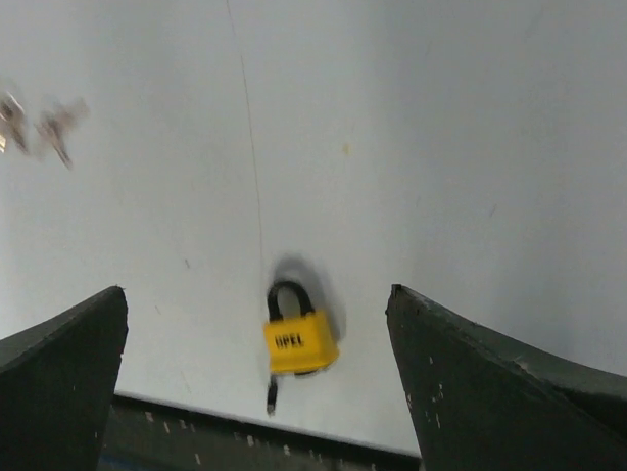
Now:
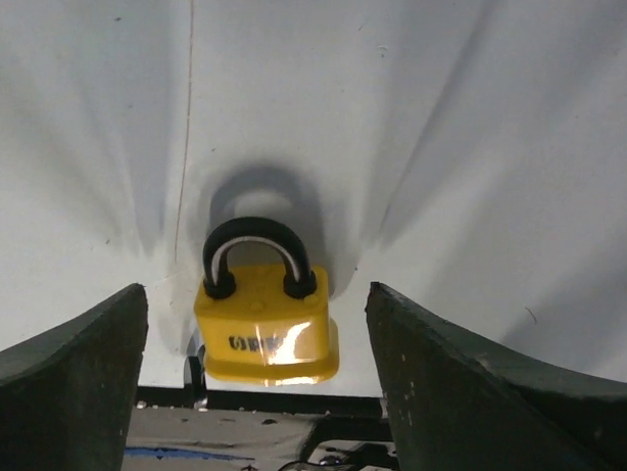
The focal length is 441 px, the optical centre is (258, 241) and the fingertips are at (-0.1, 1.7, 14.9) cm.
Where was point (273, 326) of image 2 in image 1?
[293, 329]
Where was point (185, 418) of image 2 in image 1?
[277, 462]
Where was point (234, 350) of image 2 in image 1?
[278, 349]
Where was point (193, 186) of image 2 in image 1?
[265, 271]
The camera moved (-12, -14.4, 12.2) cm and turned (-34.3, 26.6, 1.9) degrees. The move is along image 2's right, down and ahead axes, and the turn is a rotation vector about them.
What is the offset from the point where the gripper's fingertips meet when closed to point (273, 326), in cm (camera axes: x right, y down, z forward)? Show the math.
In image 1: (293, 329)
Lens distortion: small
Without the rotation = (293, 329) rotated by (34.3, -26.6, -1.9) degrees = (65, 47)
Shift in y = 47 - 326 = -279 px
Pixels from centre = 47 - 241 = -194 px
Depth = (focal length * move down - pixels from centre * move ahead) / shift = (441 * (-14.4) - (-194) * 12.2) / (-279) = (-6350.4 - (-2366.8)) / (-279) = -3983.6 / (-279) = 14.3 cm
Right of the camera = (x - centre x) * depth / focal length = (273 - 258) * 14.3 / 441 = 0.5 cm
Down from the camera = (y - centre y) * depth / focal length = (326 - 241) * 14.3 / 441 = 2.8 cm
From the fingertips = (right, down, depth) - fingertips = (0.5, 2.8, 14.3) - (-0.1, 1.7, 14.9) = (0.6, 1.1, -0.6) cm
Would the fingertips close on that exact spot? yes
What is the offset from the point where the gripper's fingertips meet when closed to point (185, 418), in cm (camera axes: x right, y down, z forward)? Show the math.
In image 1: (277, 462)
Lens distortion: small
Without the rotation = (277, 462) rotated by (34.3, -26.6, -1.9) degrees = (66, 186)
Shift in y = 186 - 418 = -232 px
Pixels from centre = 186 - 241 = -55 px
Depth = (focal length * move down - pixels from centre * move ahead) / shift = (441 * (-14.4) - (-55) * 12.2) / (-232) = (-6350.4 - (-671)) / (-232) = -5679.4 / (-232) = 24.5 cm
Right of the camera = (x - centre x) * depth / focal length = (185 - 258) * 24.5 / 441 = -4.1 cm
Down from the camera = (y - centre y) * depth / focal length = (418 - 241) * 24.5 / 441 = 9.8 cm
From the fingertips = (right, down, depth) - fingertips = (-4.1, 9.8, 24.5) - (-0.1, 1.7, 14.9) = (-4.0, 8.1, 9.6) cm
Would the fingertips close on that exact spot? no
